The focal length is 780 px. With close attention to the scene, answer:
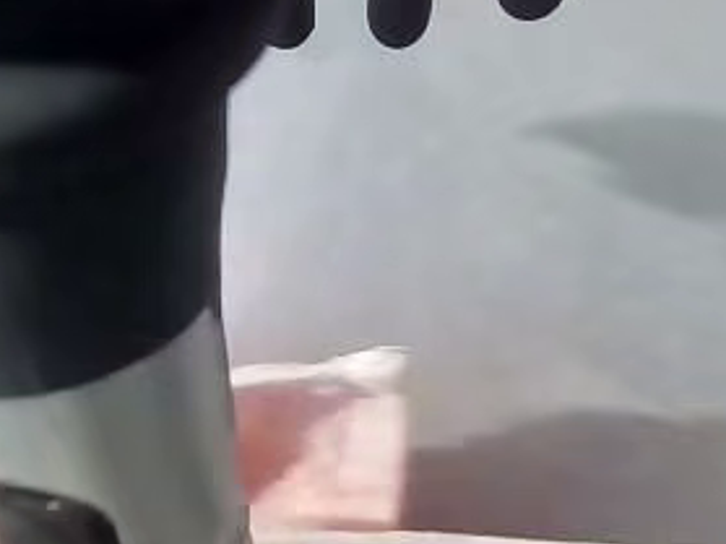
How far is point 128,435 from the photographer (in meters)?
0.070

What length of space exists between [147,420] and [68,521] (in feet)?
0.043

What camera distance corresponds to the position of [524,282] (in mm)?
266

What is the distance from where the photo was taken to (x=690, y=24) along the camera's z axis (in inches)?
9.04

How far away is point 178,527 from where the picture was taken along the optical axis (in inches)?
3.22

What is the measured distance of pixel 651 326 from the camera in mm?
291

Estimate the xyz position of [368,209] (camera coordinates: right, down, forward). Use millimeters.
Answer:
(1, -19, 236)

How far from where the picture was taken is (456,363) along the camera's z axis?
0.278 meters

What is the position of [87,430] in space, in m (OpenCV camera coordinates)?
(-0.024, 0.014, 0.067)

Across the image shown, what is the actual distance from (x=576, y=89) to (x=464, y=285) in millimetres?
70

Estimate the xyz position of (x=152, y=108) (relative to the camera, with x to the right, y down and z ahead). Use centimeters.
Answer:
(-1.5, -1.2, 5.5)

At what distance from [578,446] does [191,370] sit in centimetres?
26.9

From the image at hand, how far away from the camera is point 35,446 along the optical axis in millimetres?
66

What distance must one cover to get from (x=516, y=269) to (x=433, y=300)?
29 mm

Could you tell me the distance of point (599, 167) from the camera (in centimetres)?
24.9

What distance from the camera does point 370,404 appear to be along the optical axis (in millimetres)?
251
